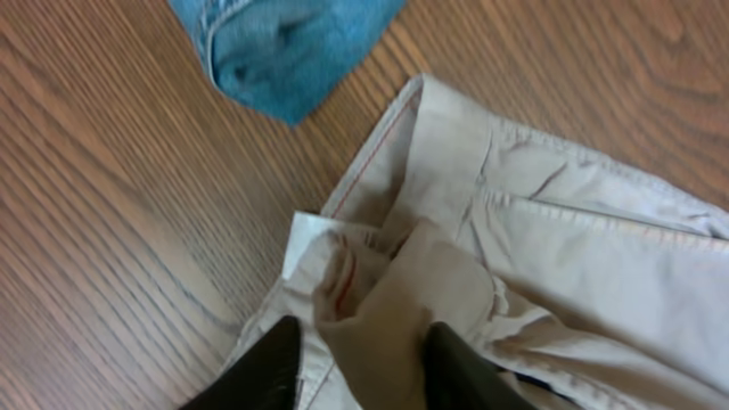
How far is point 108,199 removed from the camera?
19.3 centimetres

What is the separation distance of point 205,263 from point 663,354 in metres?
0.263

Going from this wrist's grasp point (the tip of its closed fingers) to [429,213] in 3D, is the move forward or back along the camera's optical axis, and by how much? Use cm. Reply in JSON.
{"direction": "forward", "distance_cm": 10.2}

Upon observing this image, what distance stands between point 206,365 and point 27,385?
98 millimetres

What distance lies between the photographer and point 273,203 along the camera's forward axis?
196mm

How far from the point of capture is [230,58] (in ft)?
0.474

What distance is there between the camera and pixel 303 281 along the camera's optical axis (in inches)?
7.71

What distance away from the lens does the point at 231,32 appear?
13.6 centimetres

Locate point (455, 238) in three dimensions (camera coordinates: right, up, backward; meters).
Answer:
(0.048, -0.017, -0.198)

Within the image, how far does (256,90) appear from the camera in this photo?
160 millimetres

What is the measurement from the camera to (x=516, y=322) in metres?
0.194

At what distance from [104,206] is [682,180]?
0.314 meters

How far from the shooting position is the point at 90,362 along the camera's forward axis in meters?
0.202

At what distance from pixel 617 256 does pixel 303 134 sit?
0.606 feet

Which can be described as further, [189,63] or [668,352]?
[668,352]

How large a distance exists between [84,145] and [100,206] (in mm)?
33

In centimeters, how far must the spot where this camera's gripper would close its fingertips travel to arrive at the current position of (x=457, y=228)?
11.7

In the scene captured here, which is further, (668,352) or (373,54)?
(668,352)

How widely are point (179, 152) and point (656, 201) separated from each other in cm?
25.9

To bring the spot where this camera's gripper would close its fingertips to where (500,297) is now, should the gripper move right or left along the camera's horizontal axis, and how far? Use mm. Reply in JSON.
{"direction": "right", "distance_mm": 73}

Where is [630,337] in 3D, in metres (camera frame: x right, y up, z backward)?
(0.151, -0.075, -0.208)

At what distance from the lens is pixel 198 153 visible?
0.630ft

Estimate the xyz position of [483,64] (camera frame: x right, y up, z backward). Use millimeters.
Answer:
(61, 74, -192)

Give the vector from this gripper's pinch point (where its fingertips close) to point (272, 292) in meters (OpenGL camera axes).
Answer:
(-0.050, -0.013, -0.106)
